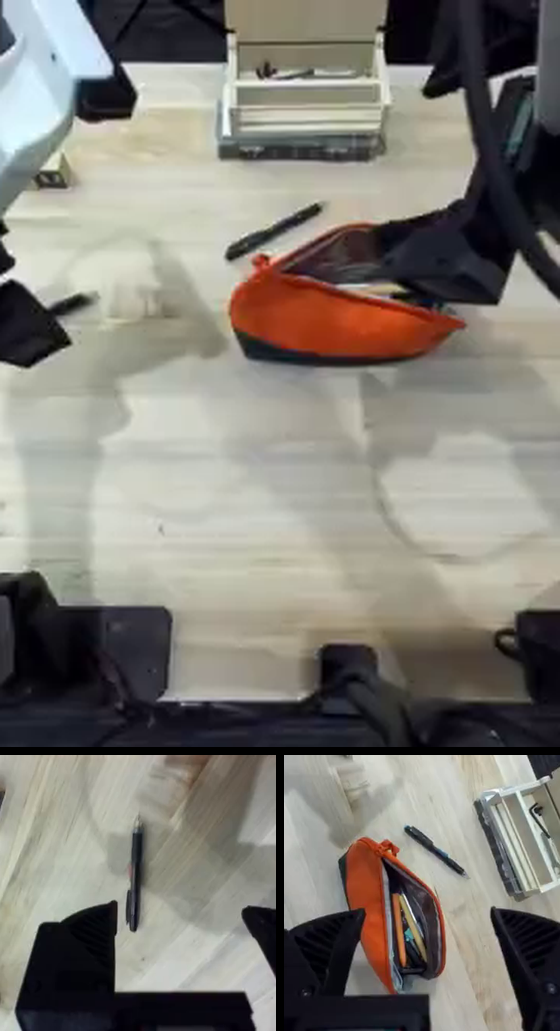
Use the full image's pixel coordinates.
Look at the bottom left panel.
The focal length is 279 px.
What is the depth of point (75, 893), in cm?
36.1
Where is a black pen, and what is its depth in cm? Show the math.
Location: (135, 877)
Opposite edges: (131, 930), (139, 819)
Span in pixels = sqrt((139 - 131)^2 + (930 - 819)^2) = 111 px
Real span ≈ 13.6 cm
Depth = focal length * real span / span in pixels = 279 * 13.6 / 111 = 34.2 cm
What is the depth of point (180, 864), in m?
0.32
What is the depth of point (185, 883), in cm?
32.3
